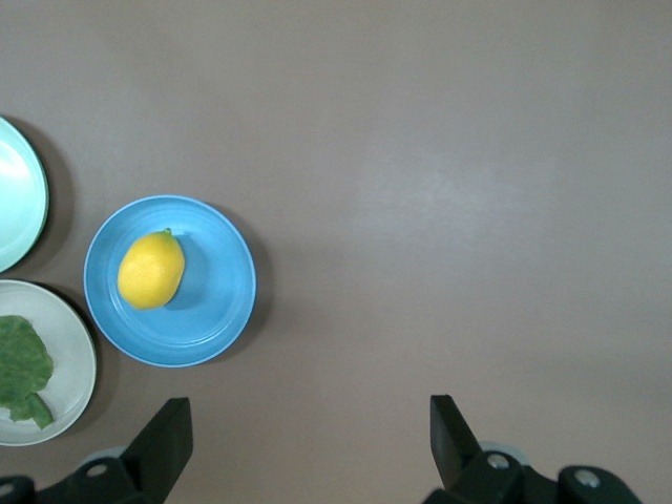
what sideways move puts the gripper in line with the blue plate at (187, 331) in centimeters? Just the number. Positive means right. -16.4
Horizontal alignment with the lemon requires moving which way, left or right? left
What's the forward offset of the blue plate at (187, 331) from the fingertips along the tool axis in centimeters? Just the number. 30.8
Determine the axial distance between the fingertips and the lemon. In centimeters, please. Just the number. 26.4
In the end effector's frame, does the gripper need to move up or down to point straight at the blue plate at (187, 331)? down
